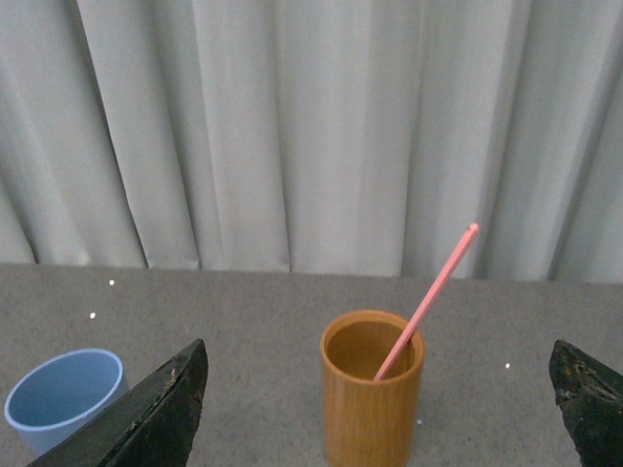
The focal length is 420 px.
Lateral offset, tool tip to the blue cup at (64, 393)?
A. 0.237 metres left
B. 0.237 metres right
A
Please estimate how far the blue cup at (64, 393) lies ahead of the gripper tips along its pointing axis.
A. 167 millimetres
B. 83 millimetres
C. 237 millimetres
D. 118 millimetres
A
